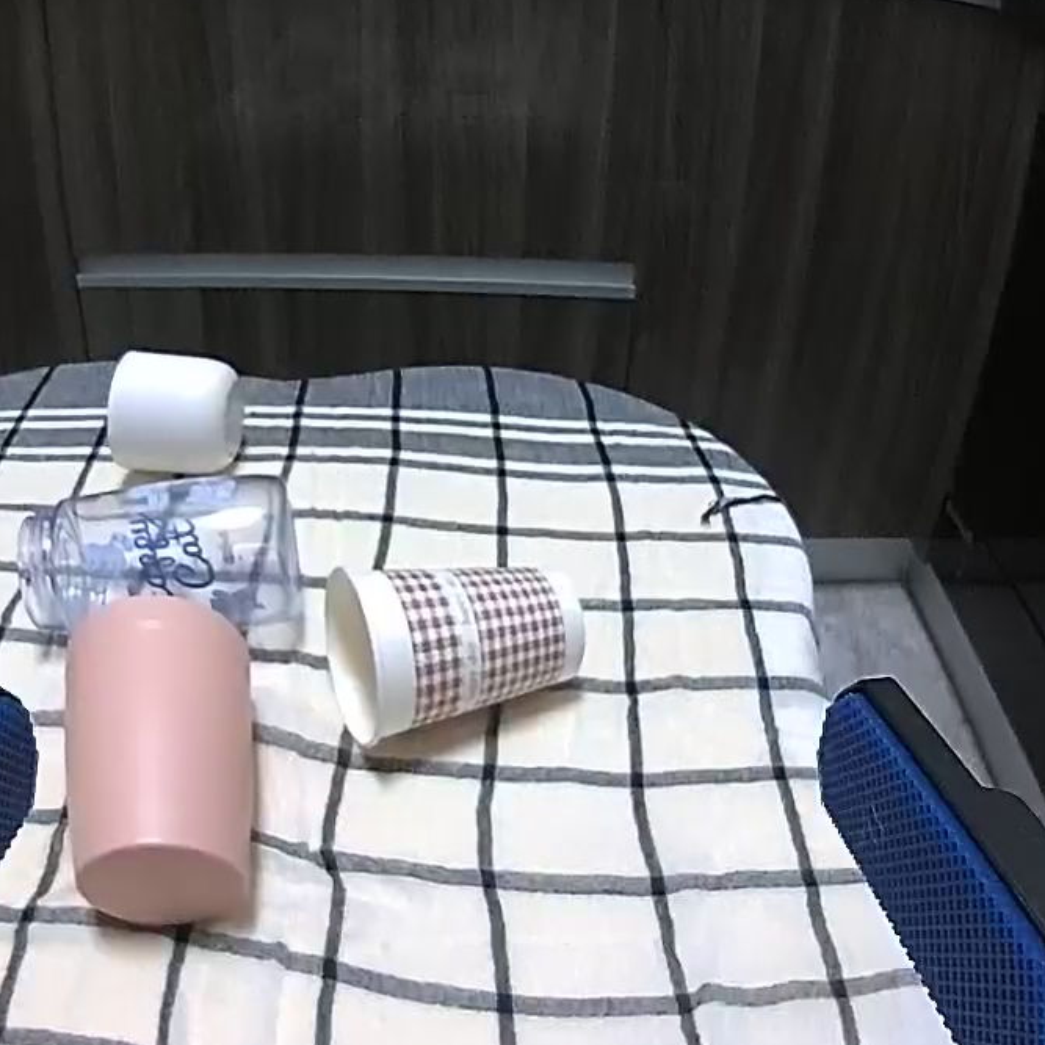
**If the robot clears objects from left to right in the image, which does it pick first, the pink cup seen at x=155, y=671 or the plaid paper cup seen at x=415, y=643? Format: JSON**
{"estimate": "the pink cup"}

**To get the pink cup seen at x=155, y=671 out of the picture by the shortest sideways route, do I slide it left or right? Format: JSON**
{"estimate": "left"}

